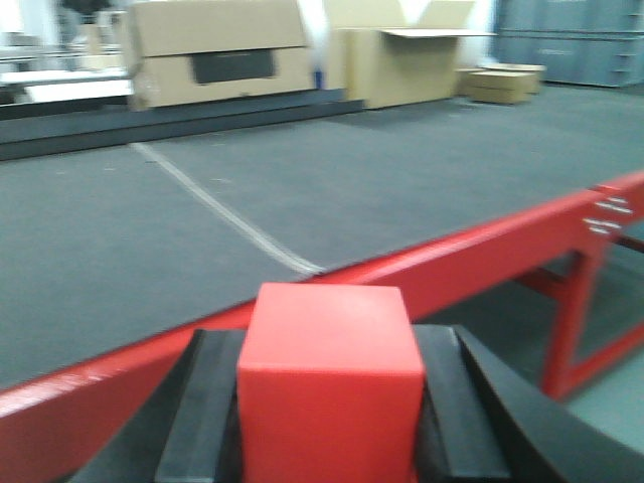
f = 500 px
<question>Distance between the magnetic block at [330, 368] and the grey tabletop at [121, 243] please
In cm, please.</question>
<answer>Taking depth into account, the magnetic block at [330, 368] and the grey tabletop at [121, 243] are 74.9 centimetres apart.</answer>
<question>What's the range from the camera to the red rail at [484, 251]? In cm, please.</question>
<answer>Measured from the camera, the red rail at [484, 251] is 77.7 centimetres away.</answer>
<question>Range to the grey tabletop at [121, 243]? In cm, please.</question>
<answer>The picture puts the grey tabletop at [121, 243] at a depth of 76.9 centimetres.</answer>
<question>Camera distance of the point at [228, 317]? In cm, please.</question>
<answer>Along the camera's viewing axis, the point at [228, 317] is 58.2 centimetres out.</answer>
